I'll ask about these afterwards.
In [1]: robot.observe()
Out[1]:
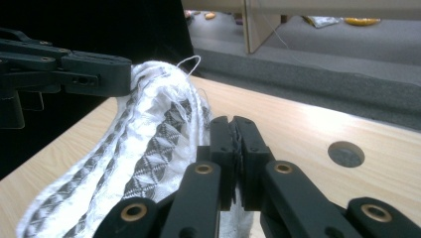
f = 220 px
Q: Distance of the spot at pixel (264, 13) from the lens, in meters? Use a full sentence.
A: From the lens, the spot at pixel (264, 13) is about 1.481 m away.
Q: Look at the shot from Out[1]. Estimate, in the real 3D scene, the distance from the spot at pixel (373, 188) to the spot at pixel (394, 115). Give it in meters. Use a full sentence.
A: Taking depth into account, the spot at pixel (373, 188) and the spot at pixel (394, 115) are 1.072 m apart.
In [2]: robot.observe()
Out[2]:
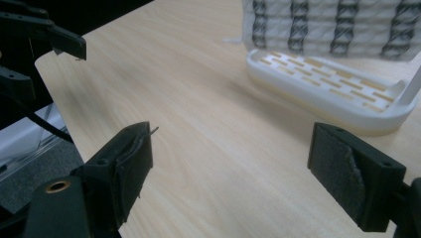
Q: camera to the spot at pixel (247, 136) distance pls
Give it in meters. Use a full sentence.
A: The spot at pixel (247, 136) sits 0.209 m from the camera.
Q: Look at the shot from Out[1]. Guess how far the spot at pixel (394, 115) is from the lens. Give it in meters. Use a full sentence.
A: The spot at pixel (394, 115) lies at roughly 1.079 m from the camera.
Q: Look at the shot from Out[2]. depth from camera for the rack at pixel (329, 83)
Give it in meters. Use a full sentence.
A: The scene depth at the rack at pixel (329, 83) is 0.217 m.
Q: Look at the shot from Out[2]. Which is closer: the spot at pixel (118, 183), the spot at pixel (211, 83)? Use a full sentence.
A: Measured from the camera, the closer of the spot at pixel (118, 183) and the spot at pixel (211, 83) is the spot at pixel (118, 183).
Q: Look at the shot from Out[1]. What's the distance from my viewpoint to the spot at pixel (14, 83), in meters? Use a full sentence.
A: The camera's distance to the spot at pixel (14, 83) comes out to 0.118 m.
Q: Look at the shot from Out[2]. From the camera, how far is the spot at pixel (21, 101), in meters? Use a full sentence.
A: The distance from the camera to the spot at pixel (21, 101) is 0.176 m.
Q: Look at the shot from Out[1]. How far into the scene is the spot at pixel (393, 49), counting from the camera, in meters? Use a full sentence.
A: The spot at pixel (393, 49) has a depth from the camera of 1.411 m.
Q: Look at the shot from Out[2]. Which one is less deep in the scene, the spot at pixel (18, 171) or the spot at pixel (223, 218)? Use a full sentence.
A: Measured from the camera, the closer of the spot at pixel (18, 171) and the spot at pixel (223, 218) is the spot at pixel (223, 218).
